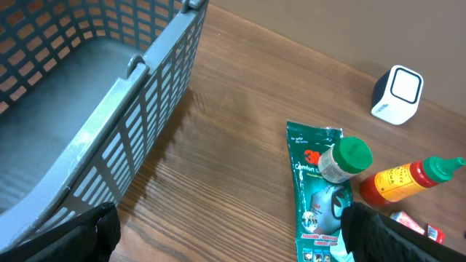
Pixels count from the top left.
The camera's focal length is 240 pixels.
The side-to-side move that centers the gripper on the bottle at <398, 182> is 11 in to the right.
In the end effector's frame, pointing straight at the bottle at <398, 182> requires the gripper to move down.
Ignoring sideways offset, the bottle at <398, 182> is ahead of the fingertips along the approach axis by 10 in.
